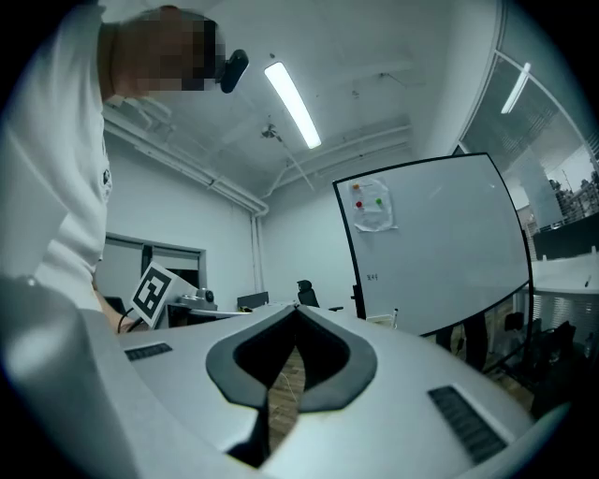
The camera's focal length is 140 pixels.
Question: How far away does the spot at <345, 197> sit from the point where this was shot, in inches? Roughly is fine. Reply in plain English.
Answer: The spot at <345, 197> has a depth from the camera of 29 inches.

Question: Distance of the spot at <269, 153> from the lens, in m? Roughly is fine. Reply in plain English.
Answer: The z-distance from the camera to the spot at <269, 153> is 2.56 metres.

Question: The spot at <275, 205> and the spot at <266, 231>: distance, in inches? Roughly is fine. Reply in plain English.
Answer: Going straight from the spot at <275, 205> to the spot at <266, 231> covers 26 inches.

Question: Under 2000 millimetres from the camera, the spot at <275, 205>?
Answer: no

